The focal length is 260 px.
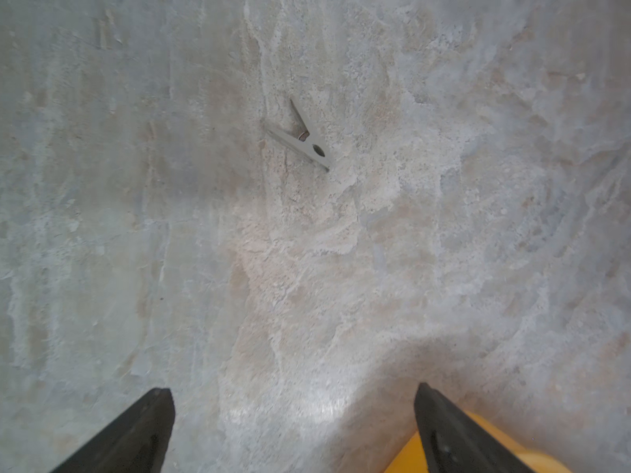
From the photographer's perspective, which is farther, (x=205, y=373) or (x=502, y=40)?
(x=502, y=40)

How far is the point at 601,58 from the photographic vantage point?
241 millimetres

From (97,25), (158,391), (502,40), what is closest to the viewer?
(158,391)

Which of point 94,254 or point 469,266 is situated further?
point 469,266

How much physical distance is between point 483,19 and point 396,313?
22.9 cm

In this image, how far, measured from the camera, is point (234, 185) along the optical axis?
197 mm

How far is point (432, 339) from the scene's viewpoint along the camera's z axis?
224 mm

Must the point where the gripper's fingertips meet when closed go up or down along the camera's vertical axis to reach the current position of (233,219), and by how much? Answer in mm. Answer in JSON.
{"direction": "up", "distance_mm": 65}

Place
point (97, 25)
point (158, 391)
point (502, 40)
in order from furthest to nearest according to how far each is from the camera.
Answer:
point (502, 40) > point (97, 25) > point (158, 391)

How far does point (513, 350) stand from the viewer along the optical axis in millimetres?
236

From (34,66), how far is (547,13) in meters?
0.389

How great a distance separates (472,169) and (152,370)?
0.292 meters

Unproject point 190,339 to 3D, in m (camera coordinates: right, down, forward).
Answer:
(-0.096, 0.074, 0.193)

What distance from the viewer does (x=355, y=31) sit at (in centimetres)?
20.8

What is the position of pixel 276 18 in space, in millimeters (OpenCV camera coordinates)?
(-30, -151, 199)

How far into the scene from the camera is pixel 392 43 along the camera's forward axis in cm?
21.3

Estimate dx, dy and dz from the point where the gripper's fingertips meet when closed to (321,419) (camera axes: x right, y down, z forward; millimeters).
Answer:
(11, 85, 117)

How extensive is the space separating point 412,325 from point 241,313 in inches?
5.45

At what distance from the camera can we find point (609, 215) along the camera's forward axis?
24.7 centimetres

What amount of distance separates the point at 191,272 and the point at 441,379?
0.219 meters

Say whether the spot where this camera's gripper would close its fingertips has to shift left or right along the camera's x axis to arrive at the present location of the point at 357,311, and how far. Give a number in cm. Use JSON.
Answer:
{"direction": "right", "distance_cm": 4.0}

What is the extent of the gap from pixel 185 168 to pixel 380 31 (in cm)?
17.8

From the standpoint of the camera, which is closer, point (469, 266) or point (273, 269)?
point (273, 269)

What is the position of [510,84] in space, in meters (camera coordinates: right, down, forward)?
(0.156, -0.114, 0.229)

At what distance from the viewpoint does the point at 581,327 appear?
0.805 ft

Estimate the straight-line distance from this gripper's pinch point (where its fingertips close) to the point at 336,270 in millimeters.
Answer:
122

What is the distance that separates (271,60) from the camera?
0.653 feet
